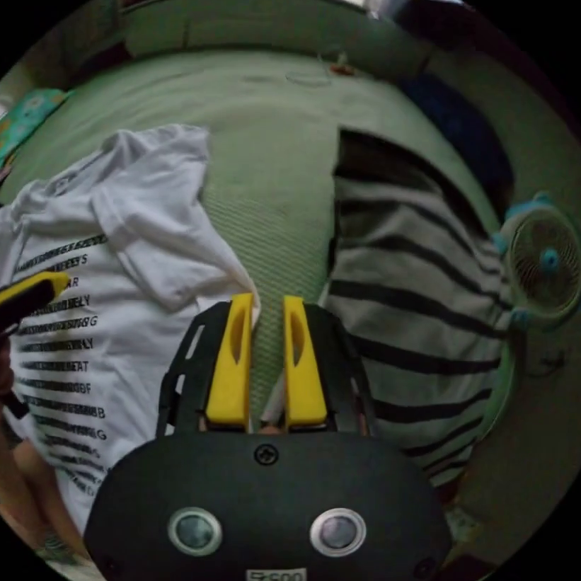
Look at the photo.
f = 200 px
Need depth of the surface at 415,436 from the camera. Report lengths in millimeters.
Roughly 114 mm

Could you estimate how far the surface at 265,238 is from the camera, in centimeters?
Roughly 23.0 cm

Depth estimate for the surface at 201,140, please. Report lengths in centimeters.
Roughly 25.0 cm

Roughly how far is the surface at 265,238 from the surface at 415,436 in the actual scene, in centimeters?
Roughly 24.8 cm

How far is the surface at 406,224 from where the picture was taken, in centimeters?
Roughly 14.0 cm

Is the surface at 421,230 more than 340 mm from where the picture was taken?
No

